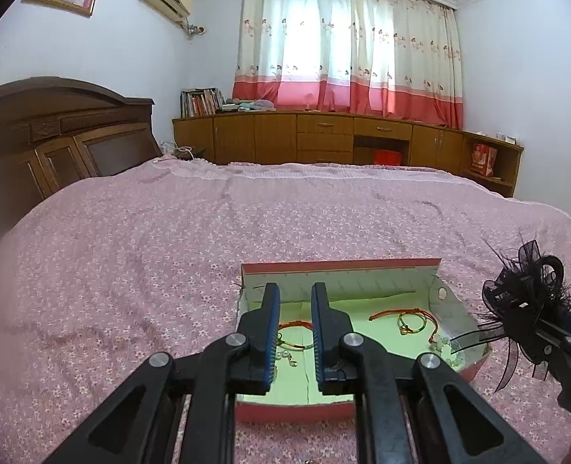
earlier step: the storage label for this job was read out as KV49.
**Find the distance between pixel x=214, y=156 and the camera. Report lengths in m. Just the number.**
2.1

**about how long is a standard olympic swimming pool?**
50 metres

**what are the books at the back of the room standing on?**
the wooden cabinet

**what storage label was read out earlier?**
the storage label was KV49.

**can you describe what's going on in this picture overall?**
it looks like a bedroom, with an open box holding a few cord-like things sitting on a patterned bedspread. black gripper fingers reach in from the bottom, and there are wooden cabinets and a curtained window at the back.

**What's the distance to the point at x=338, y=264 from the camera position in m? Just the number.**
0.3

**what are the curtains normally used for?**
covering a window and blocking light

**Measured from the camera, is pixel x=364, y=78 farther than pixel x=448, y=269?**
yep

